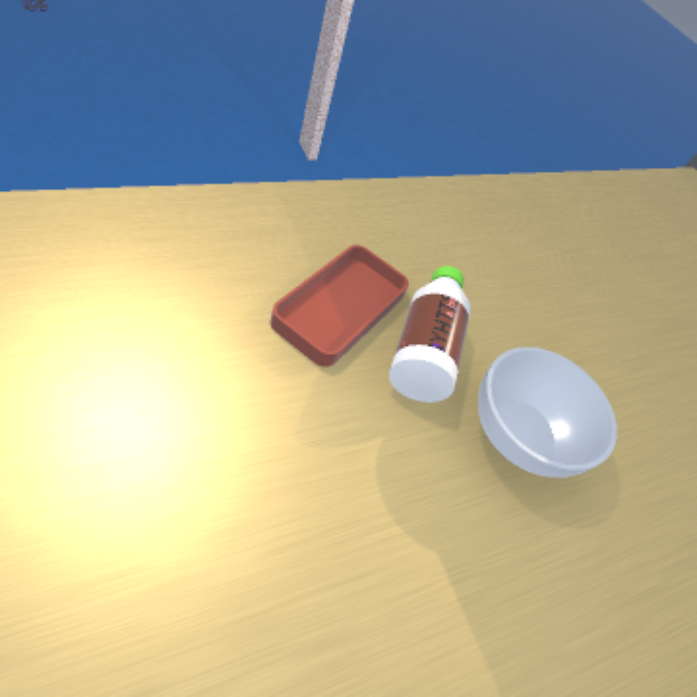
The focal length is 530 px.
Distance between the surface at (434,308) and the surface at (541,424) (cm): 13.7 cm
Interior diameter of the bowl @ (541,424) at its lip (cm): 10.2 cm
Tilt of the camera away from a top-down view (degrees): 39 degrees
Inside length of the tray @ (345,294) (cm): 12.4 cm
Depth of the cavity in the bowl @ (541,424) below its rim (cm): 4.3 cm
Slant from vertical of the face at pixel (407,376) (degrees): 0 degrees
